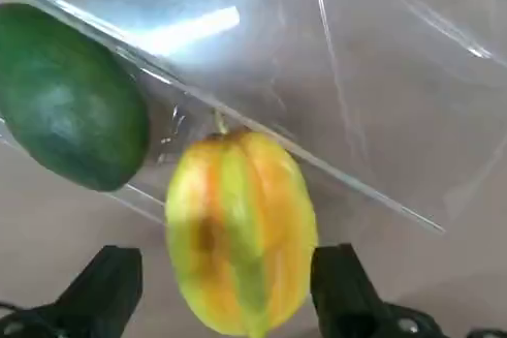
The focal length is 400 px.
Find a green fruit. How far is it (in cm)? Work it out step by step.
Position in the image: (69, 103)
Edges: (15, 138), (105, 48)
Span in pixels = sqrt((105 - 15)^2 + (138 - 48)^2) = 127 px
Actual span ≈ 5.4 cm
Distance from the camera = focal length * actual span / span in pixels = 400 * 5.4 / 127 = 17.0 cm
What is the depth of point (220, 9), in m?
0.24
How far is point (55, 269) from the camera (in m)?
0.26
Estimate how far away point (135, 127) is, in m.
0.18
